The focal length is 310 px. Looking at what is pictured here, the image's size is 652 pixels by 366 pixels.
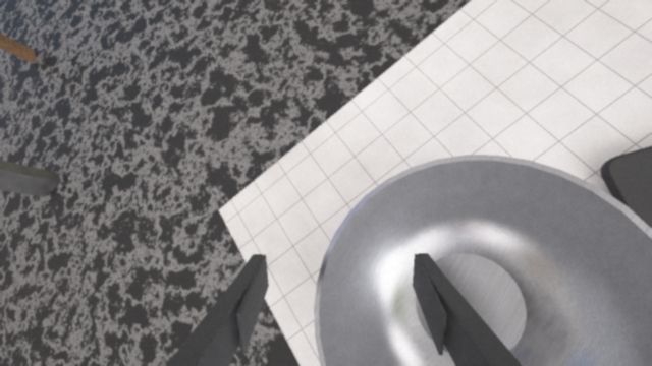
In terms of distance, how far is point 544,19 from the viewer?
233 millimetres

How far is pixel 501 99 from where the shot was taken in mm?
230

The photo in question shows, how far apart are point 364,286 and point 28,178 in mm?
1948

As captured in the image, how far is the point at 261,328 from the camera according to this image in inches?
42.71

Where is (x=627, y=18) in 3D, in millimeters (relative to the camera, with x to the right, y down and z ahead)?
(206, -113, 215)

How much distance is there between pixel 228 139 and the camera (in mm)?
1320

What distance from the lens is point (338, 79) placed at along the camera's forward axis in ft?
3.958

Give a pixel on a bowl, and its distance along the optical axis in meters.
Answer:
(500, 255), 0.204 meters

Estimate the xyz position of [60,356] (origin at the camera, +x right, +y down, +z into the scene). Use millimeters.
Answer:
(-1151, 754, 1360)

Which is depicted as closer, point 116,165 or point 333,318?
point 333,318

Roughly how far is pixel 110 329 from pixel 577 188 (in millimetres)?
1652

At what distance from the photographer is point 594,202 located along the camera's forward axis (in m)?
0.148

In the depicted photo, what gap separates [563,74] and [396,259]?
0.175 m

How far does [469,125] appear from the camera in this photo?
0.234 metres

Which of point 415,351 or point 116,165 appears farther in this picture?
point 116,165

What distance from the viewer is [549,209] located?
0.174m

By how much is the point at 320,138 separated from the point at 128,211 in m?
1.458

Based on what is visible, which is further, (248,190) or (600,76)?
(248,190)
